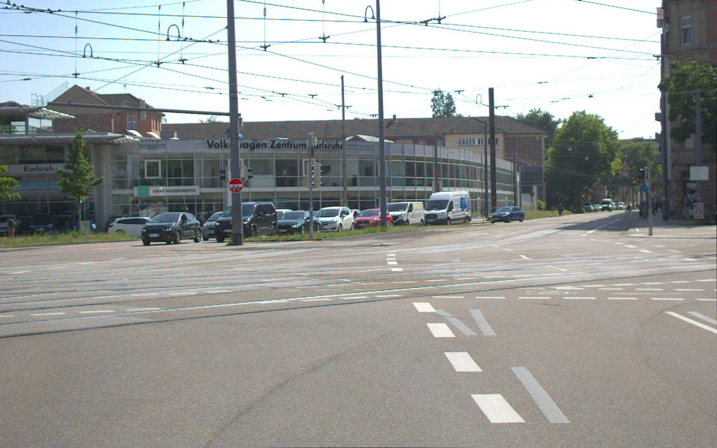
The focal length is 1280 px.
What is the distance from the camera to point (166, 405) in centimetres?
1023

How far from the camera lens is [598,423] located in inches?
371

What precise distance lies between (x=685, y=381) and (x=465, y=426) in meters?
3.26

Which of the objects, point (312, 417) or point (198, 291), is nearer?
point (312, 417)

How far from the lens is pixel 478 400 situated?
418 inches

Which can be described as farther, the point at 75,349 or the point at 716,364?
the point at 75,349

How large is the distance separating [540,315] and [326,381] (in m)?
6.66

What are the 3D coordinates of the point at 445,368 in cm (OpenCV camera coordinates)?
(88, 145, 1256)

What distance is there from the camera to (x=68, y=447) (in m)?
8.52

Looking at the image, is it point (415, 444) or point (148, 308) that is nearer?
point (415, 444)

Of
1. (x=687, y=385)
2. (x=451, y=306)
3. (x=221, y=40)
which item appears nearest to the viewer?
(x=687, y=385)

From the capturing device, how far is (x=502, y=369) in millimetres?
12505

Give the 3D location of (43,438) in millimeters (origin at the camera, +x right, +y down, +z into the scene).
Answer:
(-2161, 1504, 8851)

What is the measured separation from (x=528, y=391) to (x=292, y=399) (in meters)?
2.05

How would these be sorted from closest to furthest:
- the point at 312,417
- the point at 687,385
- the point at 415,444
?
the point at 415,444 < the point at 312,417 < the point at 687,385

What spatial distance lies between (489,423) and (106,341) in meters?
6.58

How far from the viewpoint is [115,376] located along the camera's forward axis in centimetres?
1188

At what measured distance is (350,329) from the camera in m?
16.0

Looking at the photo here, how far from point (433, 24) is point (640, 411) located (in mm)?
19474

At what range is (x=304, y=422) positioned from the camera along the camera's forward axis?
31.3ft

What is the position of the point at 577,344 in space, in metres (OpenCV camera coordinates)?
(2.52, 1.41, 14.56)

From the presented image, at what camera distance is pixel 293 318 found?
17.3 m

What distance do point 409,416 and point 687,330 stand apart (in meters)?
7.39
